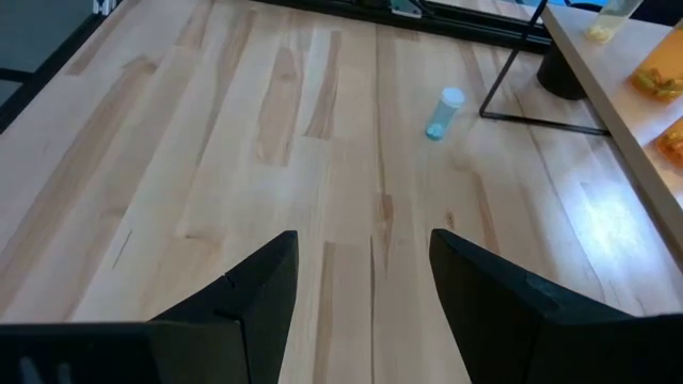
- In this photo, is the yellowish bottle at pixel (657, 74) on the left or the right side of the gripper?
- right
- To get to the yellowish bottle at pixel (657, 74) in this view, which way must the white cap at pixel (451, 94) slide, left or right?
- right
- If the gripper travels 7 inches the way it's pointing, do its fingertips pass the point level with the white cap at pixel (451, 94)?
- nope
